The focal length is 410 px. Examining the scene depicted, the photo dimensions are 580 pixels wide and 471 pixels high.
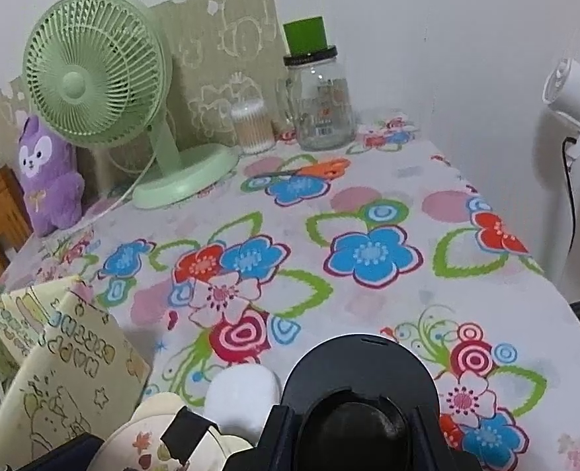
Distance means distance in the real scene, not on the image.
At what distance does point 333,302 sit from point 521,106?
61.7cm

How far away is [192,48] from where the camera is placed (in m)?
0.611

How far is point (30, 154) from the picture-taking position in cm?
59.5

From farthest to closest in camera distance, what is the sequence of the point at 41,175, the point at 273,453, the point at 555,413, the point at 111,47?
the point at 41,175
the point at 111,47
the point at 555,413
the point at 273,453

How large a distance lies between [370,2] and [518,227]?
1.855 feet

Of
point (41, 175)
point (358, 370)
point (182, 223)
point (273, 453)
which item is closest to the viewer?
point (273, 453)

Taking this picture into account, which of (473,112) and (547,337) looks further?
(473,112)

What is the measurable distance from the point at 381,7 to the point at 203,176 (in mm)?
390

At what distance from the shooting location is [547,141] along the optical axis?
27.27 inches

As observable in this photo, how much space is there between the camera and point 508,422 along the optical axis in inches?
7.07

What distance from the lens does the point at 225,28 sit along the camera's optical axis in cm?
59.7

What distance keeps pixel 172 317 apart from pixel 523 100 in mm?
704

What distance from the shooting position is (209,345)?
294mm

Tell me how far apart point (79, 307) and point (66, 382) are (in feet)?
0.157

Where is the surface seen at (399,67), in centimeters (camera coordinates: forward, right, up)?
(63.7, 17.2, 29.3)

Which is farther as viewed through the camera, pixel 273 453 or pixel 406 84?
pixel 406 84

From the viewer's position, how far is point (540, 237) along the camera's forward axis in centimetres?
81.4

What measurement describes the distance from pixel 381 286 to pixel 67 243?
501 millimetres

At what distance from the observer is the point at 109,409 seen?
0.231 m

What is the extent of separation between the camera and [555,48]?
23.19 inches

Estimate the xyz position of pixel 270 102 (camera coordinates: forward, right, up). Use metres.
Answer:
(0.665, -0.038, 0.225)

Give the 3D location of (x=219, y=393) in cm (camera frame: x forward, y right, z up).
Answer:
(23.3, -4.5, -9.4)

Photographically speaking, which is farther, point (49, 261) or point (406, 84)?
point (406, 84)
